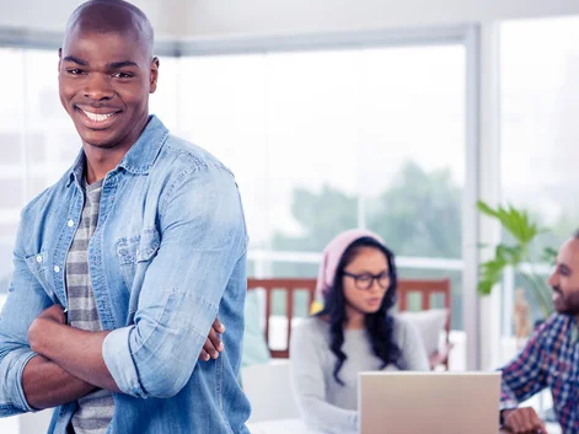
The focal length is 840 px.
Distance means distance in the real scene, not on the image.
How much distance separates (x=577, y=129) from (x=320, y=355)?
2.61 m

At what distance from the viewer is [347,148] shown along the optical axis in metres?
5.02

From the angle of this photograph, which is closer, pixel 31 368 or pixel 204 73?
pixel 31 368

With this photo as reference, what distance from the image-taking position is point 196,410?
133 centimetres

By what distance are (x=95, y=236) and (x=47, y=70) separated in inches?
125

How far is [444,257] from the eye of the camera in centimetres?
477

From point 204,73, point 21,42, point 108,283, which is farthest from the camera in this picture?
point 204,73

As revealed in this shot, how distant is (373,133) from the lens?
15.9 ft

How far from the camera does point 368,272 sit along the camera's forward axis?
298cm

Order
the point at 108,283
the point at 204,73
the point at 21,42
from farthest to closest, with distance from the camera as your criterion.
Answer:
1. the point at 204,73
2. the point at 21,42
3. the point at 108,283

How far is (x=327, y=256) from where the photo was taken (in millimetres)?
3143

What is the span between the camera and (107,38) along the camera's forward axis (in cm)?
133

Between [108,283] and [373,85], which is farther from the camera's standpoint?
[373,85]

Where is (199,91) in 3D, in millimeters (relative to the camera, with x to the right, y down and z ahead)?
(-530, -742, 4986)

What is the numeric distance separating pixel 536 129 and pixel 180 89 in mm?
2081

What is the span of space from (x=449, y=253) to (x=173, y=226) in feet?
12.0

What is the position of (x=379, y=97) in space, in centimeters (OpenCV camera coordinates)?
(51, -68, 478)

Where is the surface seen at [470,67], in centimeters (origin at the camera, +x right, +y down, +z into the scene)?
(95, -79, 441)

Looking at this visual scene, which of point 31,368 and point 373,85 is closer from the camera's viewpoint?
point 31,368

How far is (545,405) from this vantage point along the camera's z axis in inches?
199

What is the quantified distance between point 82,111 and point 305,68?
3628mm

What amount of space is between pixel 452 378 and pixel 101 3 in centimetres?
131

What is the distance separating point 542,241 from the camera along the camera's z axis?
476 centimetres
